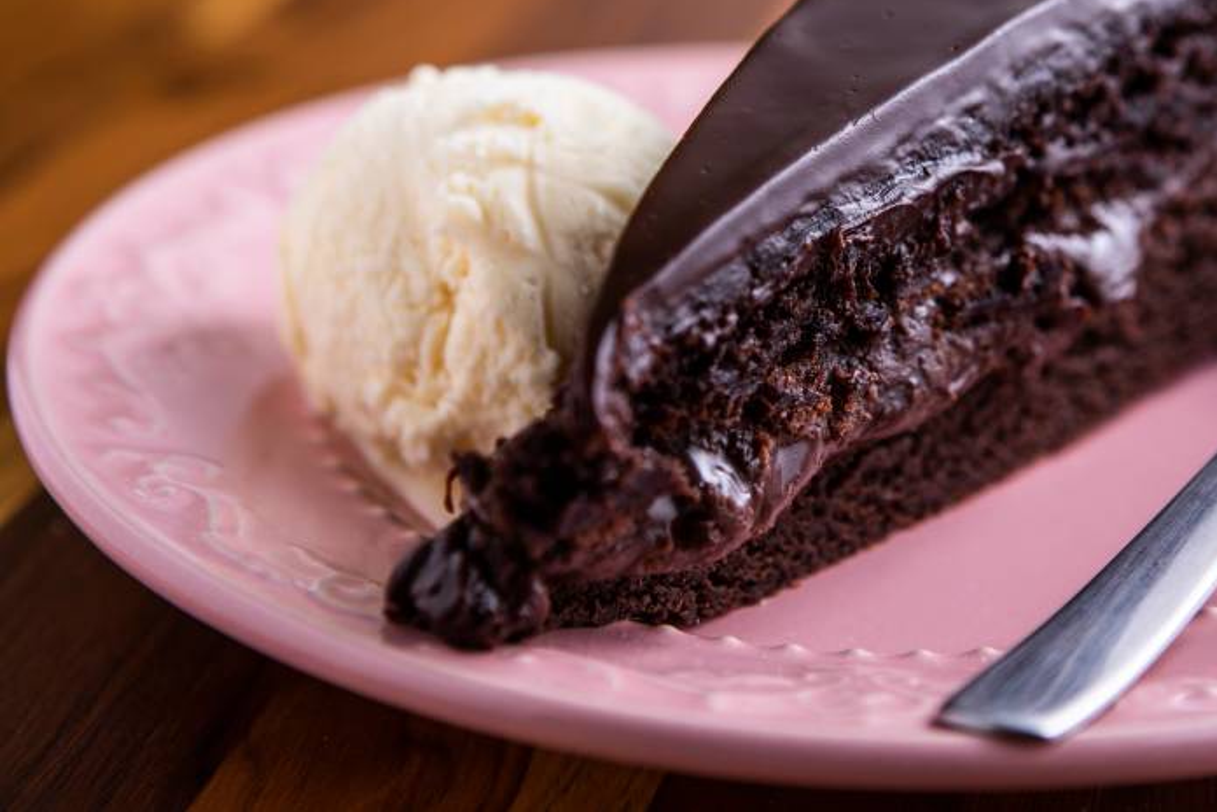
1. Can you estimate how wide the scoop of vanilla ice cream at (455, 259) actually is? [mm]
53 millimeters
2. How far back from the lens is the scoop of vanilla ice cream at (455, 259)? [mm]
332 millimeters
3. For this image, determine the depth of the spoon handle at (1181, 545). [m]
0.307 meters
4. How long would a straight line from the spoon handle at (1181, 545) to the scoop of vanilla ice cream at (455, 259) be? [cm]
9.7 centimeters
